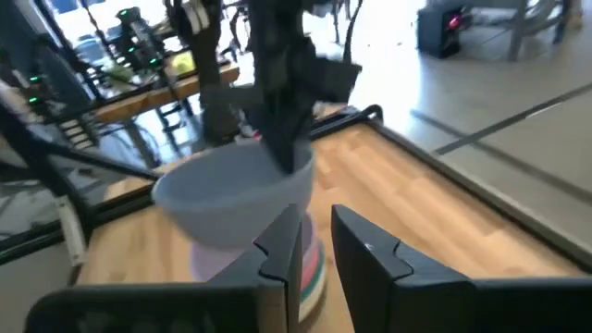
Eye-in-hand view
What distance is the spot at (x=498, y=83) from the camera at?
104.0 inches
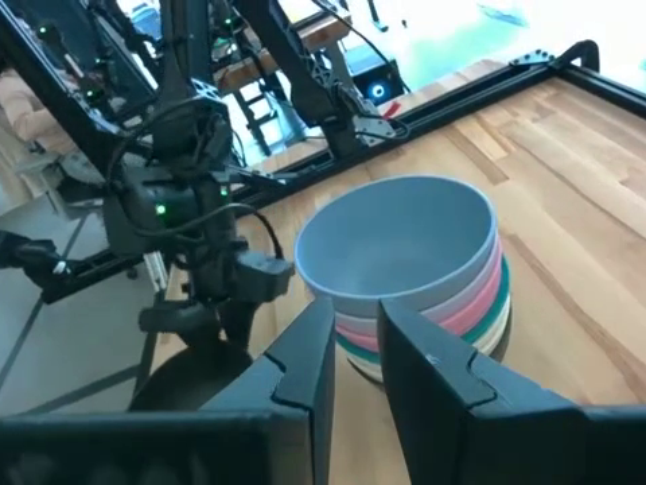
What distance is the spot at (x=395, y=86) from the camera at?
85.0 inches
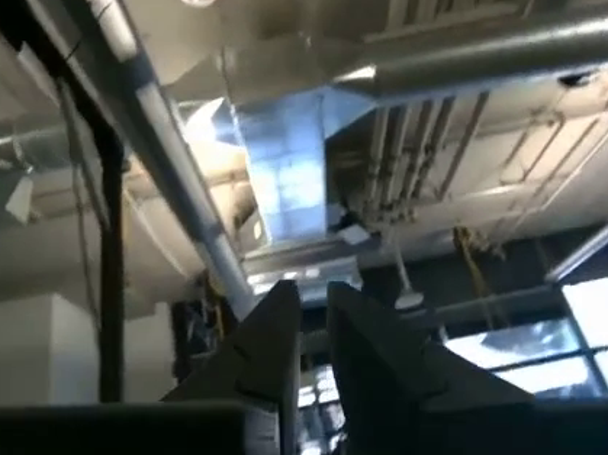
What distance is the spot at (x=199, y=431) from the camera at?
1.4 inches
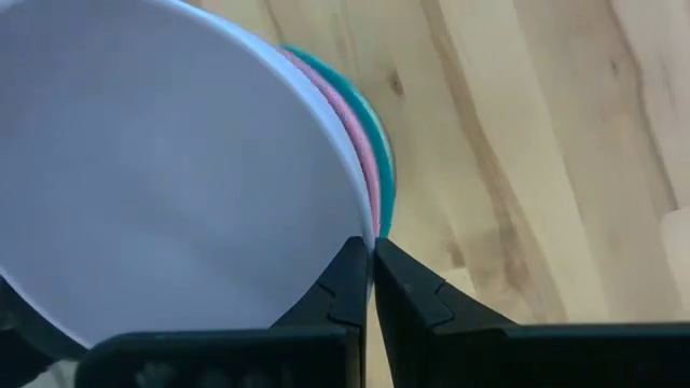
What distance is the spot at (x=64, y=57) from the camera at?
4.5 inches
